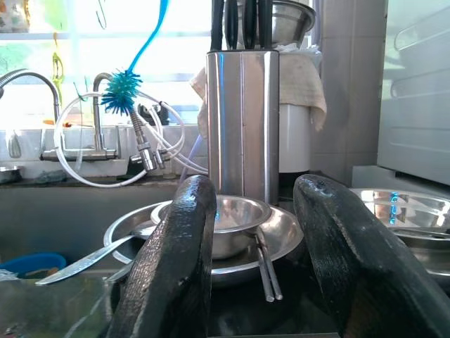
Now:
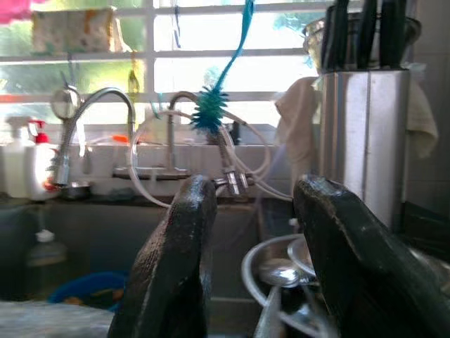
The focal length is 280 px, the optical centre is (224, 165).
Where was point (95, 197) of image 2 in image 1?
[25, 180]
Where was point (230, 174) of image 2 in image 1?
[145, 150]
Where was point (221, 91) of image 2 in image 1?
[134, 72]
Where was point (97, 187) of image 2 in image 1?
[28, 171]
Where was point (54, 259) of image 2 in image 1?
out of view
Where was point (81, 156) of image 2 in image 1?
[7, 140]
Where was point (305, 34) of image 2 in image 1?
hidden
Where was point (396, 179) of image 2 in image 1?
[272, 148]
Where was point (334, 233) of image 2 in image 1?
on the gripper
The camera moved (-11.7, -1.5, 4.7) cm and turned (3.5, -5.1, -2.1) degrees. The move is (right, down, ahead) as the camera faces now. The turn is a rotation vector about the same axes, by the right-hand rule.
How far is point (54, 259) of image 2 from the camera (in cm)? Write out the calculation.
Same point in image 1: out of view, so can't triangulate
Estimated depth ~ 61.0 cm
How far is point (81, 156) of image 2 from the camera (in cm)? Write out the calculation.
Same point in image 1: (7, 140)
Lens distortion: small
Corrected for the turn = (7, 140) rotated by (-3.5, 5.1, 2.1) degrees = (46, 151)
Shift in x = 46 - 81 = -35 px
Pixels from centre = 46 - 224 = -178 px
Depth = (focal length * move right - pixels from centre * move ahead) / shift = (280 * (-11.7) - (-178) * 4.7) / (-35) = (-3276 - (-836.6)) / (-35) = -2439.4 / (-35) = 69.7 cm
